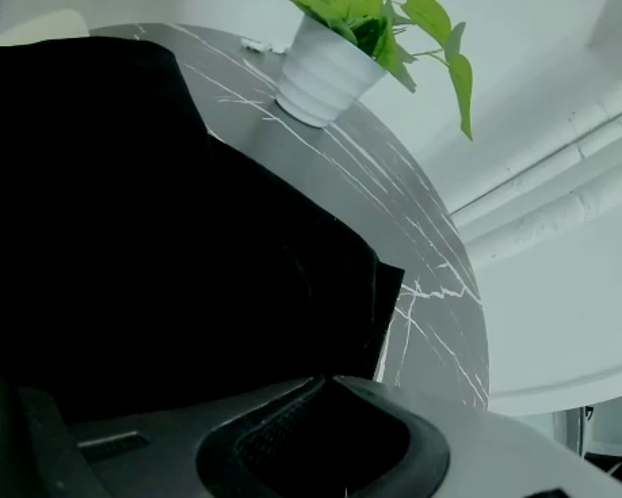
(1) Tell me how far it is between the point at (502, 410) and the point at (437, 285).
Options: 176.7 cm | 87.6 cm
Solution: 87.6 cm
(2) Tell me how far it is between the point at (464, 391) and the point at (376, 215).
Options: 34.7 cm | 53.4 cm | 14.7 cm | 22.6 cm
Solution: 22.6 cm
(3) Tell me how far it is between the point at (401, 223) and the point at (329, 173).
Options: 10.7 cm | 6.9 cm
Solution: 10.7 cm
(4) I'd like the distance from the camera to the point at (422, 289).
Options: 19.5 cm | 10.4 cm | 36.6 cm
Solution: 19.5 cm
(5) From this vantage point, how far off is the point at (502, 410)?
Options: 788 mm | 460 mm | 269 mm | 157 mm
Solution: 460 mm
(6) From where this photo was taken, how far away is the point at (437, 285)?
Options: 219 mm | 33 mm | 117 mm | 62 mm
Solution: 219 mm
